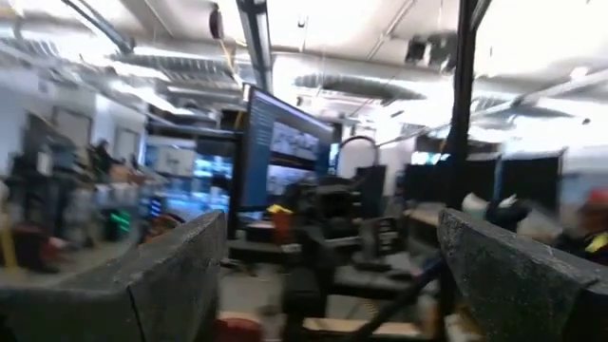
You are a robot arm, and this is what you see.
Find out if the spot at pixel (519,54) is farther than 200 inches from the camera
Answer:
Nope
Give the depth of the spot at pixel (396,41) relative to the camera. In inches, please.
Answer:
Roughly 138.6 inches
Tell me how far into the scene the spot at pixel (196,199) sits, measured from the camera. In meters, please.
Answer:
Roughly 4.515 meters
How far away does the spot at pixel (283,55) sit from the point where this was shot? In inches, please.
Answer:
Roughly 160.3 inches
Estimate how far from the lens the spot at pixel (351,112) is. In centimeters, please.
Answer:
Roughly 476.2 centimeters
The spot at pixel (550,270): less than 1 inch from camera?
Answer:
Nope
